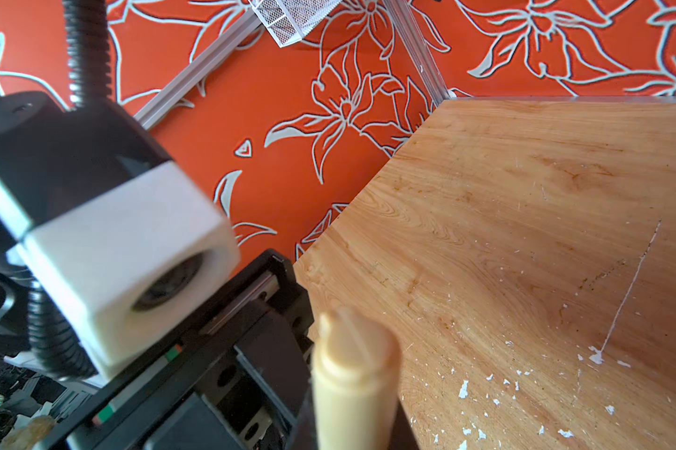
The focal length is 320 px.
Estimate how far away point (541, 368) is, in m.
0.34
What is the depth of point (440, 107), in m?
0.84
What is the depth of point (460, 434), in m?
0.35
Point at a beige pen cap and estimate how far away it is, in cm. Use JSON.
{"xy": [345, 329], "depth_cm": 4.8}
